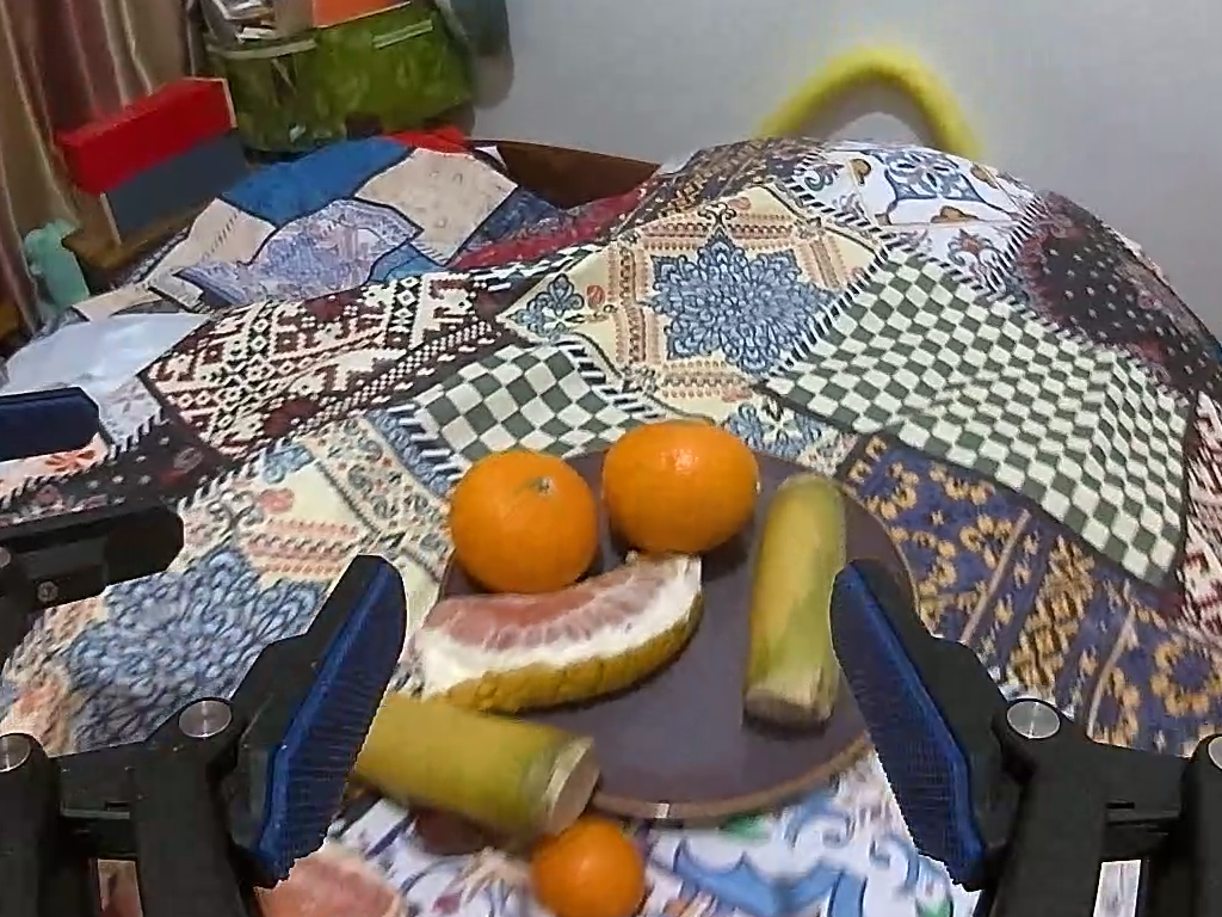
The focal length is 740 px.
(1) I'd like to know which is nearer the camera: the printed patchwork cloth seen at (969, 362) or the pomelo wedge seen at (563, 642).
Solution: the pomelo wedge
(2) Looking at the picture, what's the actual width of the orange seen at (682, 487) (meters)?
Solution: 0.067 m
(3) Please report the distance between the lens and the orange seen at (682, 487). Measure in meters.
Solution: 0.298 m
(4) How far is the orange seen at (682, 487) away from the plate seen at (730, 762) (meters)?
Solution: 0.112 m
